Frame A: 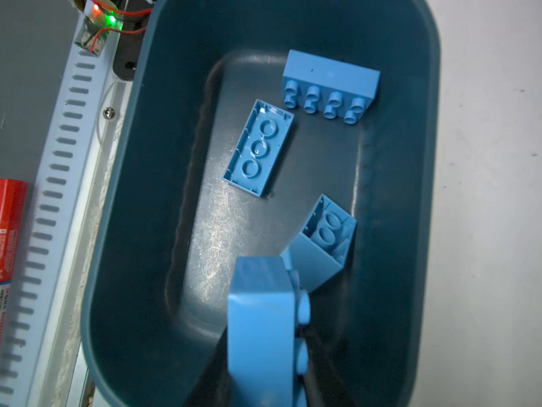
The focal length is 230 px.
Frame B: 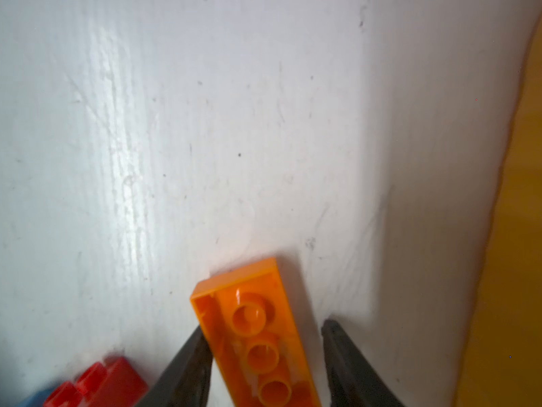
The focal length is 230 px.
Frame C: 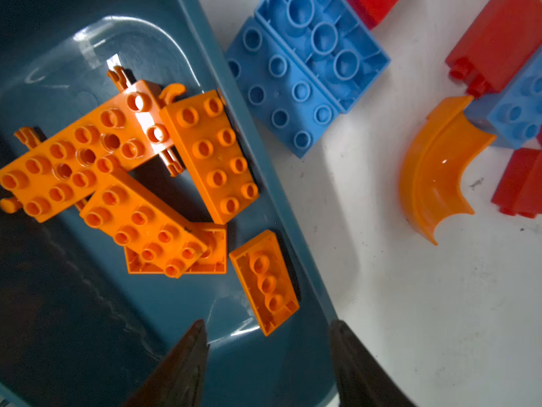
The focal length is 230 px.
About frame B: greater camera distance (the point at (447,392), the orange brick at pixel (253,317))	The point at (447,392)
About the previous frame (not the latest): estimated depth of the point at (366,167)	8.6 centimetres
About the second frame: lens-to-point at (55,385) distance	9.8 centimetres
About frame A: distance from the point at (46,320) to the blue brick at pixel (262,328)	21.1 centimetres
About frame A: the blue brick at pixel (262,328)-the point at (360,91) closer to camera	The blue brick at pixel (262,328)
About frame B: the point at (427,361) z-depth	10.5 centimetres
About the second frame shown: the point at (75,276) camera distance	8.8 centimetres
